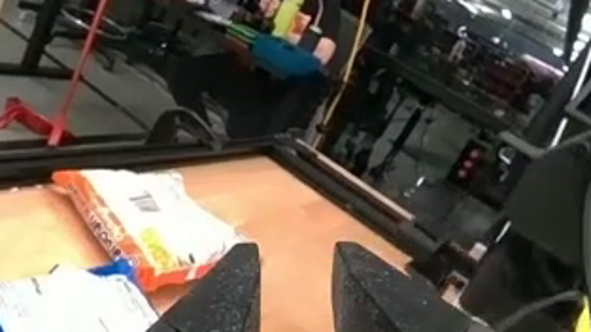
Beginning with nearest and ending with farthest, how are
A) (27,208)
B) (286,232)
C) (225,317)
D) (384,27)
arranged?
(225,317) → (27,208) → (286,232) → (384,27)

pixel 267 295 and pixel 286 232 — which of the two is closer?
pixel 267 295

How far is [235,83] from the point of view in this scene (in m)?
2.579

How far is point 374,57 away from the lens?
3425 mm

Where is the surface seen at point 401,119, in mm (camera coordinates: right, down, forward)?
(578, -259, 3483)

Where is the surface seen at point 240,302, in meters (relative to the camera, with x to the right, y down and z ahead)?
(-0.007, 0.018, 0.079)

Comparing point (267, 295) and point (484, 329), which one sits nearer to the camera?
point (484, 329)

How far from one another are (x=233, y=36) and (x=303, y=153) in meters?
1.410

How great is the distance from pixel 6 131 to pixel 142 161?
184.8 cm

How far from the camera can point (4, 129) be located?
2.174m

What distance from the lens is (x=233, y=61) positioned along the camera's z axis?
8.514 ft

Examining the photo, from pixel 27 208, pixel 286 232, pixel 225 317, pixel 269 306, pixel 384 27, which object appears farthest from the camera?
pixel 384 27

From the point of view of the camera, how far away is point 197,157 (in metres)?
0.667

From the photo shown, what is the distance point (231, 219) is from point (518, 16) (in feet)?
10.358

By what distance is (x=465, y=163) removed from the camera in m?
3.413

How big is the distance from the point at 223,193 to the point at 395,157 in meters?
2.961

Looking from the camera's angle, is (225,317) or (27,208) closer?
(225,317)

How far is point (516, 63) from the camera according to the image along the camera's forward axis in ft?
11.037

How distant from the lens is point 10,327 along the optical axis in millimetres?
267

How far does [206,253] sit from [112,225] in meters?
0.071

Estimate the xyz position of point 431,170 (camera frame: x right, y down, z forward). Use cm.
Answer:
(74.2, 2.5, 348.4)

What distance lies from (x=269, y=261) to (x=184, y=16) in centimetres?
185.2

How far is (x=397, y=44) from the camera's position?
3.486 metres
